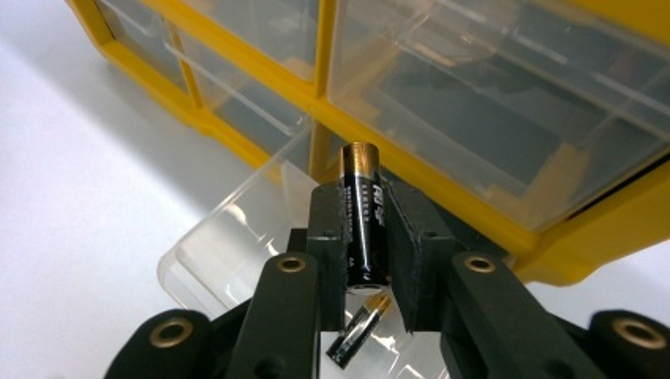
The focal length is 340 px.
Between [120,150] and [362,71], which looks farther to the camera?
[120,150]

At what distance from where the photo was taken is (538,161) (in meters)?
0.12

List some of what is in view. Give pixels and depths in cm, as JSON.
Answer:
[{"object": "battery", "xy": [357, 330], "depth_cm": 19.9}]

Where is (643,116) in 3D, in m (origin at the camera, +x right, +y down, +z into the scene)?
(0.073, -0.017, 0.080)

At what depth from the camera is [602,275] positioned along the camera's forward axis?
26.6 cm

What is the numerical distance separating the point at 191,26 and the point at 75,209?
0.17 metres

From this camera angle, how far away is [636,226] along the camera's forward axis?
10.3 cm

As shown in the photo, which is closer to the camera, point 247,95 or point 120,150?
point 247,95

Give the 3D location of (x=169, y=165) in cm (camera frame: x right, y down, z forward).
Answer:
(-13.5, -2.0, 28.1)

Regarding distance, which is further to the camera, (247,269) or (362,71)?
(247,269)

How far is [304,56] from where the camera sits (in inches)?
6.36

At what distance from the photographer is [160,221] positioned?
0.838 feet

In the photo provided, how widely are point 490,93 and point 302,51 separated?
8.8 centimetres

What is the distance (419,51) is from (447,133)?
0.03 meters

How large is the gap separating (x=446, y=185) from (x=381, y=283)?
0.08 metres

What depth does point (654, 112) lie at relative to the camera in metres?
0.08

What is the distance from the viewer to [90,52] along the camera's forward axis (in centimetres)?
33.8

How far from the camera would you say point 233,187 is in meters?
0.28
